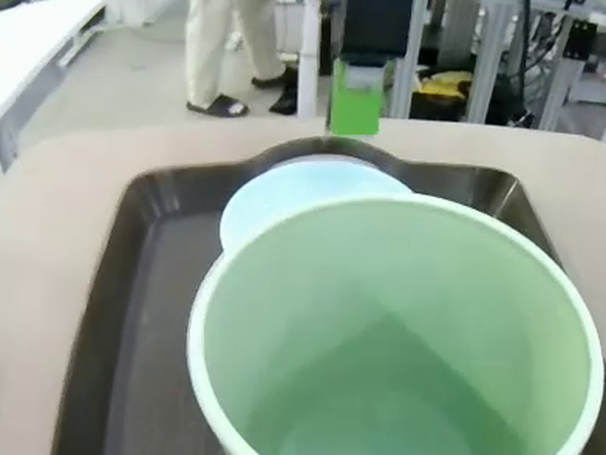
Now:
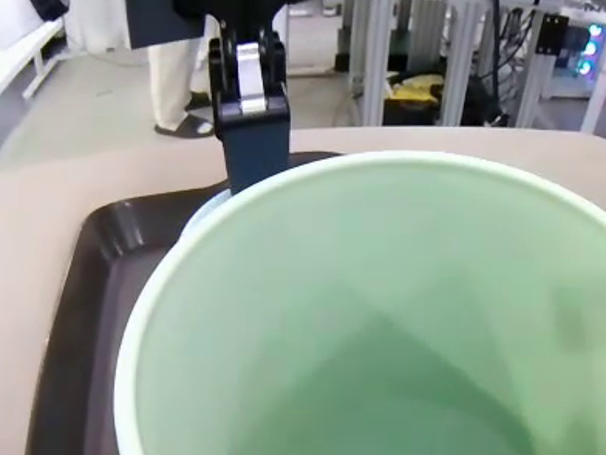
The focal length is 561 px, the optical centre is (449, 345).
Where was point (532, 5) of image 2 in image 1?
[563, 10]
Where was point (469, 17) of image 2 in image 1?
[500, 18]
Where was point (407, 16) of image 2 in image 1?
[441, 12]
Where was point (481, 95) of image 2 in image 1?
[507, 94]
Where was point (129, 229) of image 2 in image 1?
[167, 196]
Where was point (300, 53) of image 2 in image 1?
hidden
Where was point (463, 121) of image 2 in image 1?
[487, 119]
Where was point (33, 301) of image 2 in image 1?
[77, 250]
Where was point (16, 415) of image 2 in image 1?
[57, 345]
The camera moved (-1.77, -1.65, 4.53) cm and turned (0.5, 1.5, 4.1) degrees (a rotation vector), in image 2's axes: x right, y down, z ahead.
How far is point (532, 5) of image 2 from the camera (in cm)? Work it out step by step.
In image 1: (563, 10)
Lens distortion: too large to triangulate
Depth ~ 151.1 cm
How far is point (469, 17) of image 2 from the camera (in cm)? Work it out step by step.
In image 1: (500, 18)
Lens distortion: too large to triangulate
Depth ~ 152.8 cm
